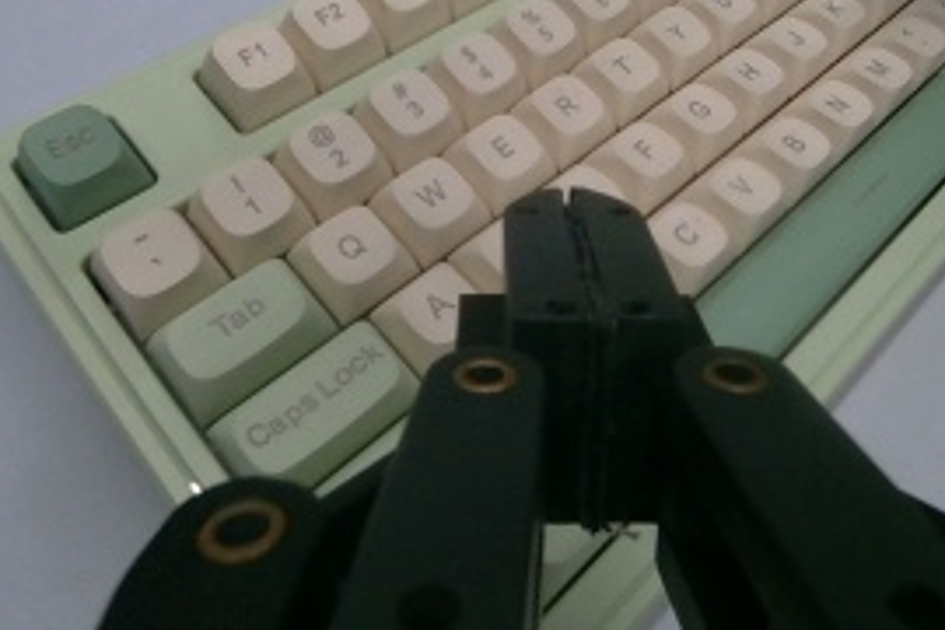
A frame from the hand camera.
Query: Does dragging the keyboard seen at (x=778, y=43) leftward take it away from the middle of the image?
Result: no
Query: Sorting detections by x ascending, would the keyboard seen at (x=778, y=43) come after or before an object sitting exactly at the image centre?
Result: after
